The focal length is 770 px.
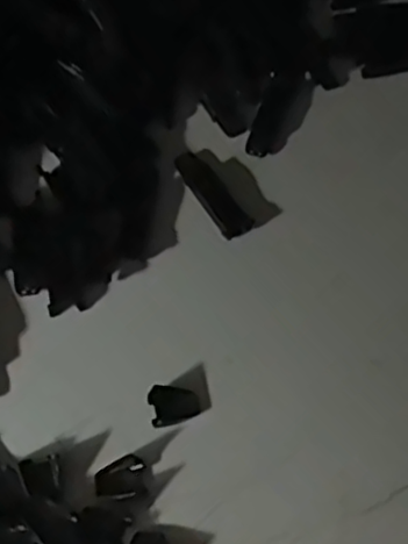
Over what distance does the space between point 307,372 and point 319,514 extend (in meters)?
0.072

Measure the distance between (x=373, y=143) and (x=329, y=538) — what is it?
24.5 cm

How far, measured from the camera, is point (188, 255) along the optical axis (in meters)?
0.427

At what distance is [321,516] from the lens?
347 millimetres

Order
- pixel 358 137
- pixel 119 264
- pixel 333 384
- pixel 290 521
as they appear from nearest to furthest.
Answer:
pixel 290 521, pixel 333 384, pixel 119 264, pixel 358 137

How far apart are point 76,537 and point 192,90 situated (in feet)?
0.921

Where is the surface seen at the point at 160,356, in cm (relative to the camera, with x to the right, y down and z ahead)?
(-2.2, 4.3, 39.1)

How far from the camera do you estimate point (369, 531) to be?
1.120 feet

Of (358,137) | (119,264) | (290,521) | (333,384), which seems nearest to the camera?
(290,521)

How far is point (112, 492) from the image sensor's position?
1.144 feet

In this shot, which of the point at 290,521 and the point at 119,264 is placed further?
the point at 119,264

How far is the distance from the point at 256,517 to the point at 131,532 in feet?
0.189

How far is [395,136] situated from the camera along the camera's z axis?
0.482 metres

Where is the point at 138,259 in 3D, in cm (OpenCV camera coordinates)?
(-3.6, -0.7, 42.4)

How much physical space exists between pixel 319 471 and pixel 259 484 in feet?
0.095

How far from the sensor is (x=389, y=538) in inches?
13.34

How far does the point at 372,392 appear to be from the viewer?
1.238ft

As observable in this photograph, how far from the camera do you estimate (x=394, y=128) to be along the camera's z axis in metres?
0.483

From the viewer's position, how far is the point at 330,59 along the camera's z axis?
0.503 meters

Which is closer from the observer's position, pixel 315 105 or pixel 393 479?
pixel 393 479

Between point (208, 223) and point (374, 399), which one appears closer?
point (374, 399)

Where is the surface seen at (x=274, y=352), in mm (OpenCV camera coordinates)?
(36, 41, 390)

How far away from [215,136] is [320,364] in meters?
0.162
